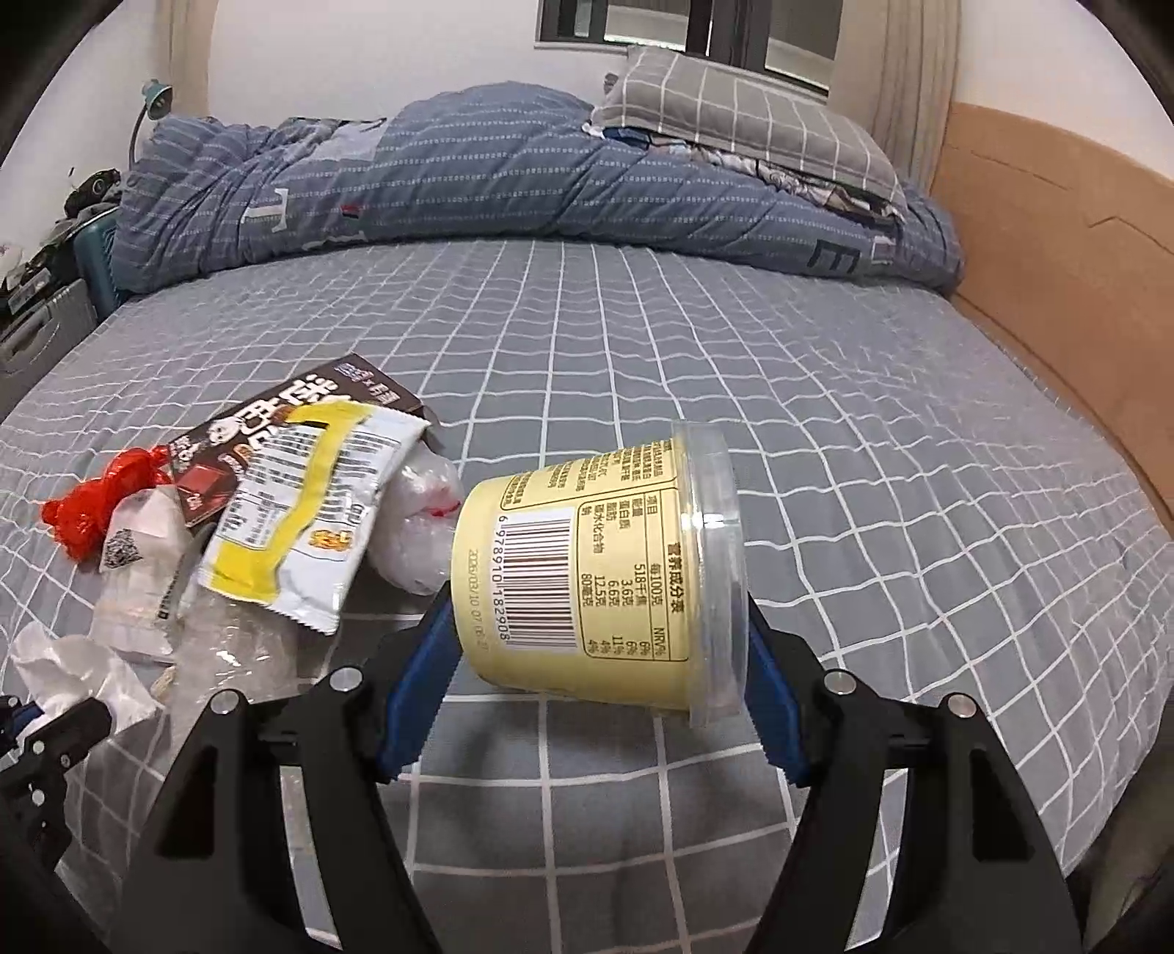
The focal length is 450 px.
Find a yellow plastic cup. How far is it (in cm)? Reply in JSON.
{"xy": [587, 565], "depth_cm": 9.6}
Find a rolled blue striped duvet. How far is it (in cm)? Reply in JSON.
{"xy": [478, 169], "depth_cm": 58.9}
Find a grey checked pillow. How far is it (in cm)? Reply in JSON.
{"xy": [734, 110], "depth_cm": 61.6}
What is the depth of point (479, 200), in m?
0.62
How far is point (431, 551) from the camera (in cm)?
17.6
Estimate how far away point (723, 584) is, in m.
0.08
